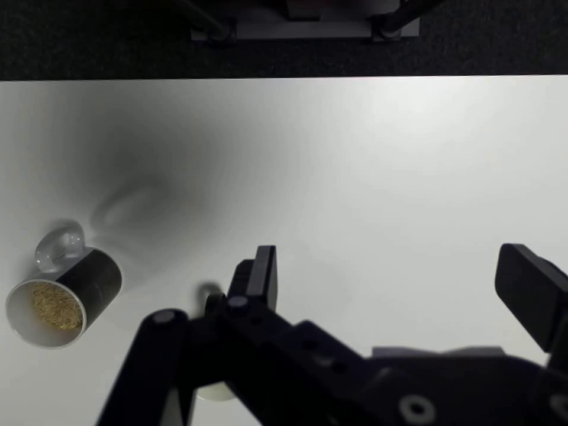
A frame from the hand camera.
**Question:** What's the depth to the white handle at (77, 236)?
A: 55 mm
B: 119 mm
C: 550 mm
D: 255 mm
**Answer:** C

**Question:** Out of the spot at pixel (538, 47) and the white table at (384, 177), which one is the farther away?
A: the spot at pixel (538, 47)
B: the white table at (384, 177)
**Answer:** A

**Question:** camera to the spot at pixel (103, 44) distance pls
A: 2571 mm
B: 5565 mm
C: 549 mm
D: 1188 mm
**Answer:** D

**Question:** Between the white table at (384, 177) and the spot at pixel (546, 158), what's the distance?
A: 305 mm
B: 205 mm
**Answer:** B

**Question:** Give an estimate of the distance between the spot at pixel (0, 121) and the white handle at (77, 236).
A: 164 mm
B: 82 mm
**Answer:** A

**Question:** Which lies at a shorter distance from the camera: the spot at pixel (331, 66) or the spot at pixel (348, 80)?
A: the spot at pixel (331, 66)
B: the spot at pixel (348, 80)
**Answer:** B

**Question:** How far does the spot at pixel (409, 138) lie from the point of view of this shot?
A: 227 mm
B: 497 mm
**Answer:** B

